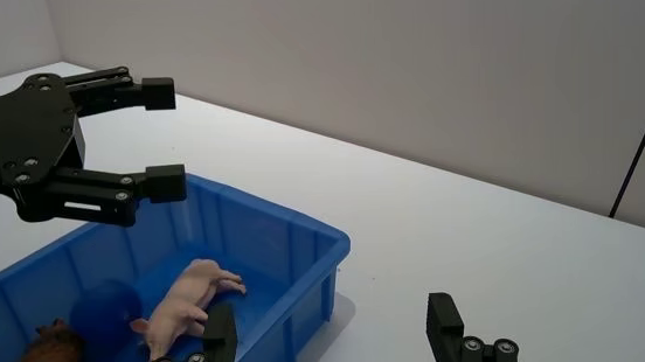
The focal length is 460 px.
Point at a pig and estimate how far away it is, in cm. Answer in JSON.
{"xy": [181, 315], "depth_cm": 33.2}
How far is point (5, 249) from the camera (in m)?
0.437
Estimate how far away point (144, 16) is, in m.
0.735
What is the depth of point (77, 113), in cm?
26.4
